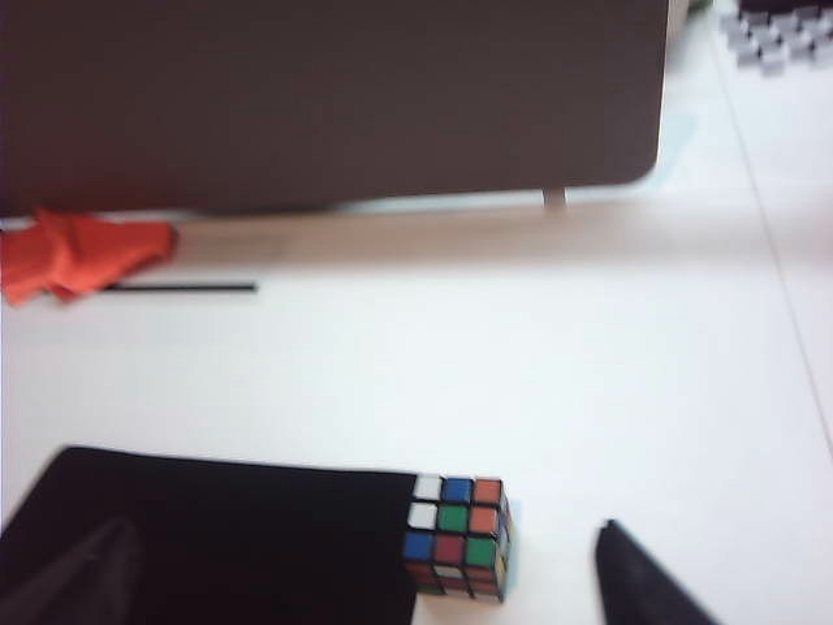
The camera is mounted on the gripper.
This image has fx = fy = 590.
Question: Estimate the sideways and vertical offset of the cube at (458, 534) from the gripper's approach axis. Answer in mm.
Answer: right: 26 mm, down: 218 mm

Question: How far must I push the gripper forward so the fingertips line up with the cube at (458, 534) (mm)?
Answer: 171 mm

